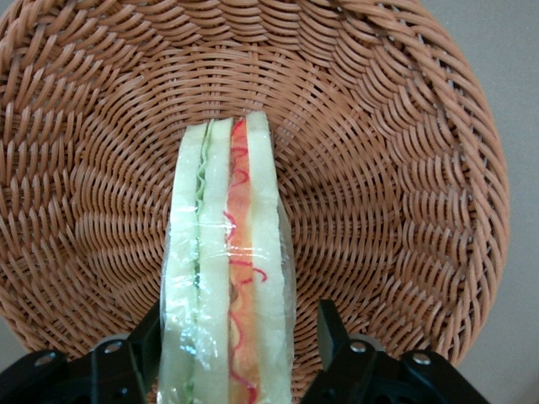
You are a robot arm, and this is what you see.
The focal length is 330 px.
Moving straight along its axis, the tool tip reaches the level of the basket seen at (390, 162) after 39mm.
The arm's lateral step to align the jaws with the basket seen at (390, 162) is 82mm to the right.
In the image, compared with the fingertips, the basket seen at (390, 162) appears higher.
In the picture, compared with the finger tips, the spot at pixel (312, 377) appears lower.
